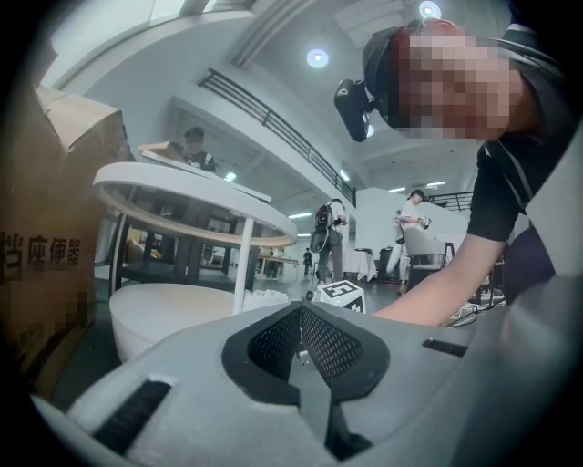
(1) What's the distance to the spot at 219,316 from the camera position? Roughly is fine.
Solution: 31 cm or so.
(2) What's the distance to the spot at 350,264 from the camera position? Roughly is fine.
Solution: 221 cm or so.
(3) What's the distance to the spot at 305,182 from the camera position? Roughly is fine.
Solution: 339 cm or so.
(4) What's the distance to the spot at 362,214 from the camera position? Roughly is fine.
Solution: 486 cm or so.
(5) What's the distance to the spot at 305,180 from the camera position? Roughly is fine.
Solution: 327 cm or so.
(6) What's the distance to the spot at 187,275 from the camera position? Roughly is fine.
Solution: 58 cm or so.
